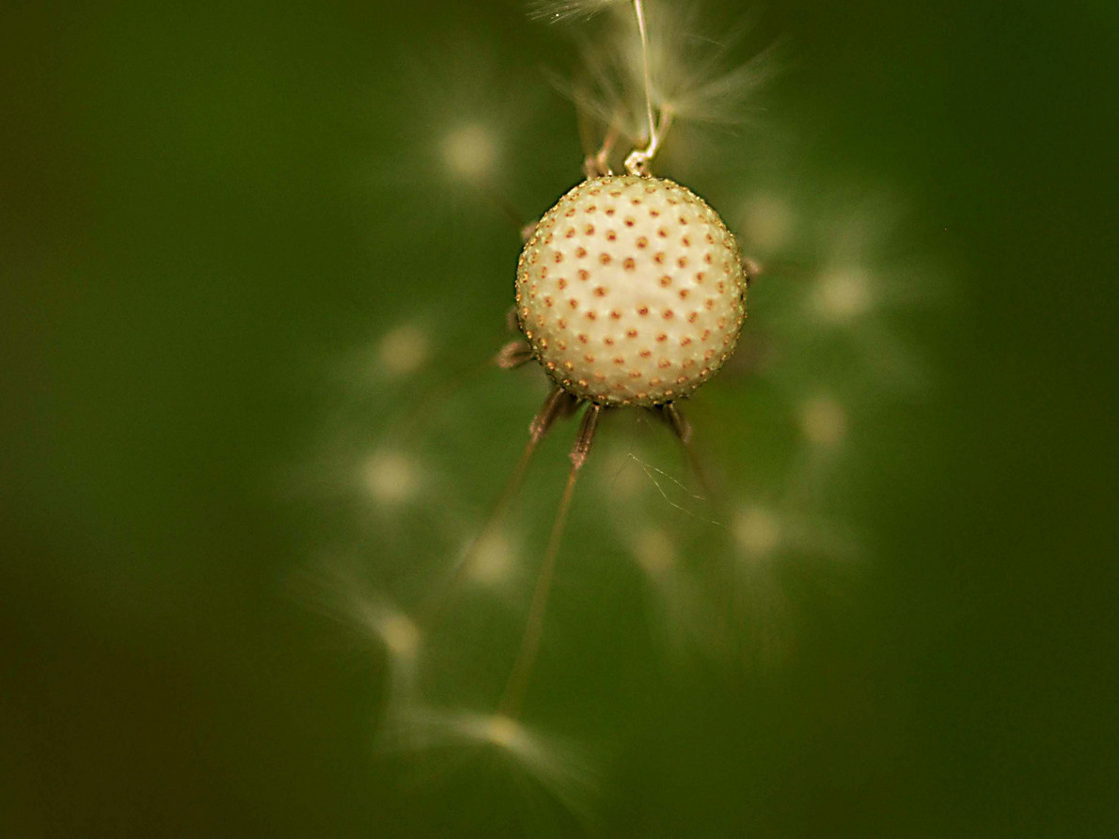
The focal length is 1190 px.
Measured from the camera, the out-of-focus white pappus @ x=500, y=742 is 0.058 meters away.
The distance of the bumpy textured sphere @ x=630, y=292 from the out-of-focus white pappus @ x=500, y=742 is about 0.025 meters.
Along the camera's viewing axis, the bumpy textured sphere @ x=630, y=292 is 0.046 meters out.
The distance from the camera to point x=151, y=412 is 0.060 meters.
